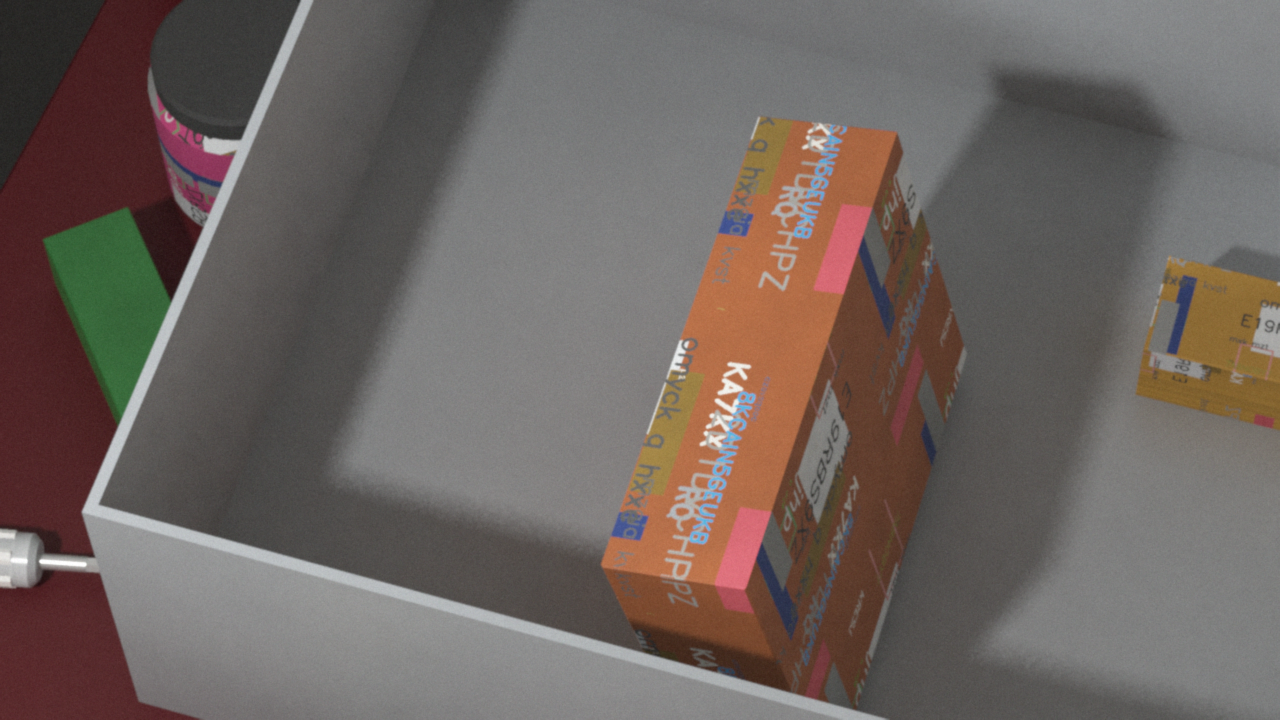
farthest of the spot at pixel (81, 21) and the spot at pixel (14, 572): the spot at pixel (81, 21)
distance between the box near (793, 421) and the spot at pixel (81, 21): 66 cm
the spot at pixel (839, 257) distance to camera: 157 cm
